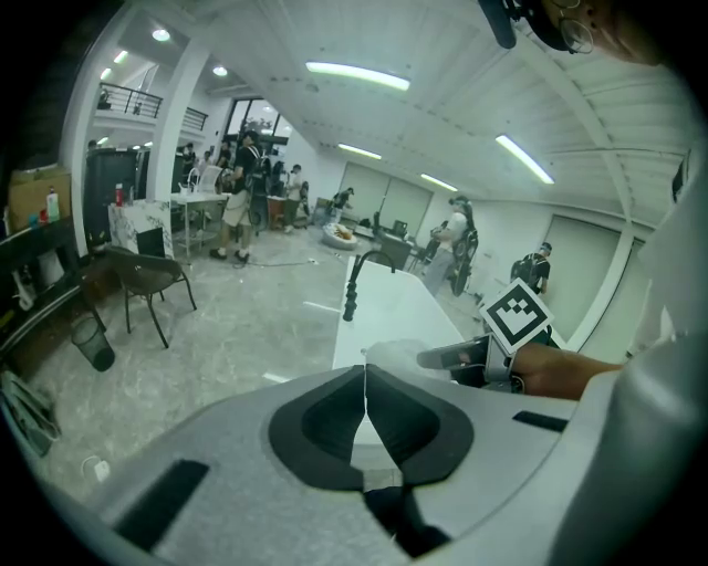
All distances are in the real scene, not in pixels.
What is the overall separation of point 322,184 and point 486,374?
20.604 ft

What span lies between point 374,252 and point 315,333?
0.867 meters

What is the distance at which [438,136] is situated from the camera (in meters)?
2.381

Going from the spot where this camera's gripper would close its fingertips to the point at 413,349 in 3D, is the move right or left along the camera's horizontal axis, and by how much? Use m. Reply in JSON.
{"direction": "right", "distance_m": 0.088}

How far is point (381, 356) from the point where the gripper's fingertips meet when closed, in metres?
0.188

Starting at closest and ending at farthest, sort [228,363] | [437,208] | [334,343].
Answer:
[228,363] < [334,343] < [437,208]

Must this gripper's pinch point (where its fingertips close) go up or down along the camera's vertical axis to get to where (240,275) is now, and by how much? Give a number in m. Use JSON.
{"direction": "up", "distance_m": 0.138}

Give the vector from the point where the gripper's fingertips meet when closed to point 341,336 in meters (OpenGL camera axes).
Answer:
(-0.076, -0.158, -0.529)

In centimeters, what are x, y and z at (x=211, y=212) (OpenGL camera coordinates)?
(-245.9, 118.4, -215.2)

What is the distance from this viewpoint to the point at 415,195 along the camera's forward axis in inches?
187.33

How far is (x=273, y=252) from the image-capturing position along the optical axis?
2533 mm

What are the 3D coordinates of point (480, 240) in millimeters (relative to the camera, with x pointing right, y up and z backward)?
(3341, 1175, -3923)

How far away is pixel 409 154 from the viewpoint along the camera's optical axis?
3632mm

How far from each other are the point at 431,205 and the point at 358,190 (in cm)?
238.4

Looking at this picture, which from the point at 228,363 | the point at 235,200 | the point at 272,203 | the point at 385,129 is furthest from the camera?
the point at 272,203

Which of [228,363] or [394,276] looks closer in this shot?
[228,363]

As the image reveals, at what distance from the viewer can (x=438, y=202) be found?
4674 millimetres

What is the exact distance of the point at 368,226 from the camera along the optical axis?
17.947 feet

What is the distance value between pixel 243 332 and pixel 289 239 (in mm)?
2676

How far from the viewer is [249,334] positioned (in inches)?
43.32

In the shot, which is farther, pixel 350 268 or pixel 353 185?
pixel 353 185

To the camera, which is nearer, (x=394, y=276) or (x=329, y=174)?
(x=394, y=276)

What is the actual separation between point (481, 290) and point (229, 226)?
498.5cm

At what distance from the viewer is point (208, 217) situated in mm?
2104

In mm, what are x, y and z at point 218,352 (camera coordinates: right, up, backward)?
(-929, -459, -873)

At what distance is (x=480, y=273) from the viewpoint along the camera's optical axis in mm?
3664

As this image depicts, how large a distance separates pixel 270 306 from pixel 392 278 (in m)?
1.189
